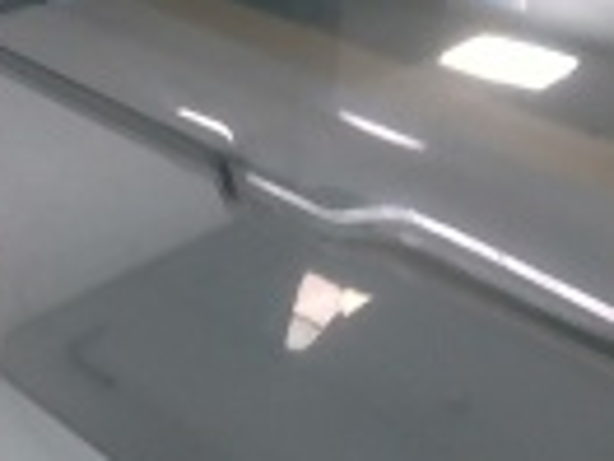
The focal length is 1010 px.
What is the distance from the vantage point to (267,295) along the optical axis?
0.652 feet

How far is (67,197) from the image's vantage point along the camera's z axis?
23.2 cm

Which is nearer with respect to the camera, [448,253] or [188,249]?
[448,253]

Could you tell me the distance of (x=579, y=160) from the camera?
323 mm

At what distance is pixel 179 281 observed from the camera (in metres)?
0.215

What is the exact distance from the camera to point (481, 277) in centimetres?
16.2

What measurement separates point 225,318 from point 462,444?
57 mm

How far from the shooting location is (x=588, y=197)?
32.7 centimetres

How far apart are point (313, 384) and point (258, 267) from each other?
0.025 m

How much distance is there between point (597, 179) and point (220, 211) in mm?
167

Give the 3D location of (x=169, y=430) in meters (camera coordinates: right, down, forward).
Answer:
(-0.031, 0.046, 0.236)

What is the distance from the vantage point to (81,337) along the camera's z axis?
0.248 m

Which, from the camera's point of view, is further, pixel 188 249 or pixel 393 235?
pixel 188 249

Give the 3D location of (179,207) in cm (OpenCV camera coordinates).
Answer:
(-2.6, -0.5, 20.7)

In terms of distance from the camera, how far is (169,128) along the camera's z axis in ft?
0.653

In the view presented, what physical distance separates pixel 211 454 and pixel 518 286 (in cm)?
9.6

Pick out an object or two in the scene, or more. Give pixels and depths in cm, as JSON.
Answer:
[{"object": "box", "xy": [458, 318], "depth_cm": 16.9}]
